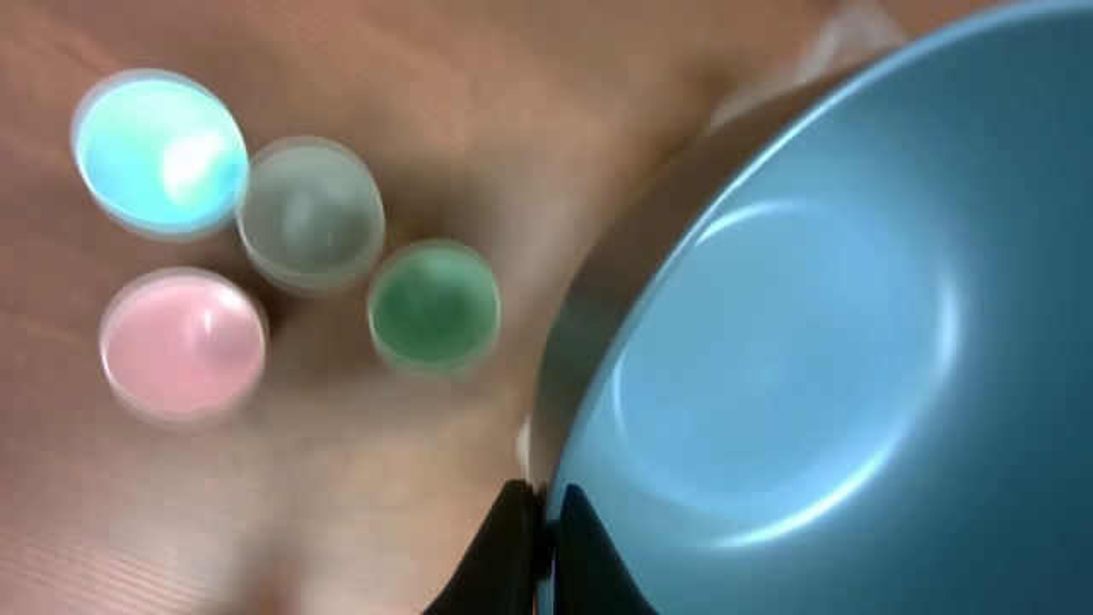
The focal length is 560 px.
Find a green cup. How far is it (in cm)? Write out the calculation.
Pixel: (434, 296)
Edges: (368, 306), (499, 306)
Size in pixels = 499 - 368 = 131 px
Physical size ≈ 7.9 cm
Depth = focal length · physical size / size in pixels = 560 · 7.9 / 131 = 33.8 cm
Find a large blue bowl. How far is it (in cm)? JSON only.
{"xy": [829, 453], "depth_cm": 17.2}
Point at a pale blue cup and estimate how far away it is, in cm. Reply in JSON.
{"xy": [157, 139], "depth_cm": 33.4}
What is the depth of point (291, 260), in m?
0.38
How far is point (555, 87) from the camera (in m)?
0.43
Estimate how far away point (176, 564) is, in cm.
37.5
